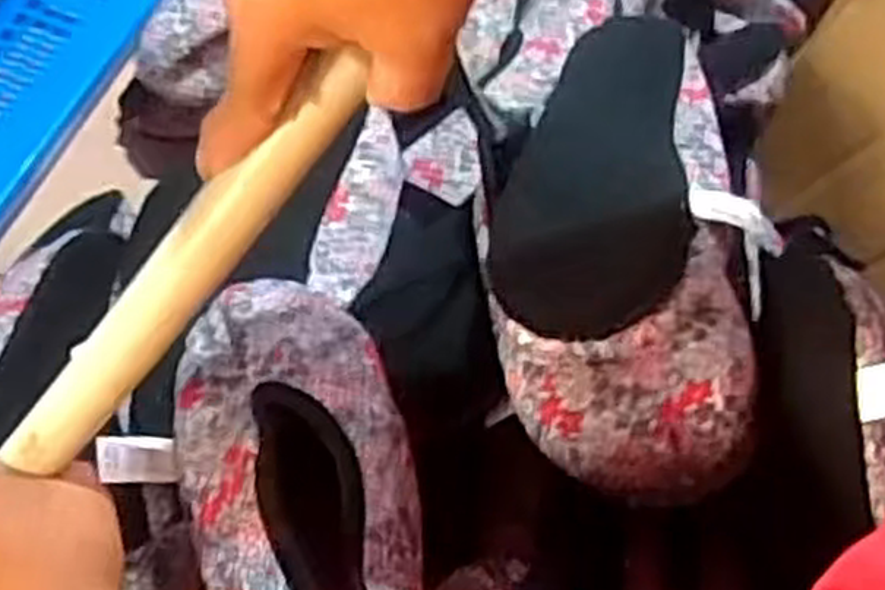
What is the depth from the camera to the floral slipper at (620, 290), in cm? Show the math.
Opposite edges: (595, 25), (662, 506)
Physical size parallel to the image plane ≈ 22.3 cm
Size in pixels = sqrt((662 - 595)^2 + (506 - 25)^2) = 486 px
Focal length ≈ 1140 px
Distance = focal length * physical size / size in pixels = 1140 * 22.3 / 486 = 52.3 cm
